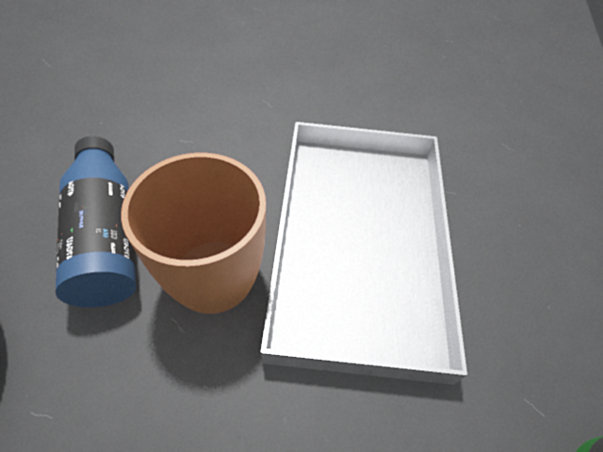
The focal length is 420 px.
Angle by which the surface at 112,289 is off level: 90 deg
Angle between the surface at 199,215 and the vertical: 8 deg
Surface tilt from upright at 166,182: 1 deg
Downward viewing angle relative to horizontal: 55 deg
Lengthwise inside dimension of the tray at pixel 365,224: 21.0 centimetres
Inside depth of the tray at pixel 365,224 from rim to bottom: 2.2 centimetres
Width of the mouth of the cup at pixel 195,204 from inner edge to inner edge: 7.6 centimetres
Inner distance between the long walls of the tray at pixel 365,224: 12.6 centimetres
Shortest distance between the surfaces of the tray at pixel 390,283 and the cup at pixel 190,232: 1.0 centimetres
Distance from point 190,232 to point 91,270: 7.6 centimetres
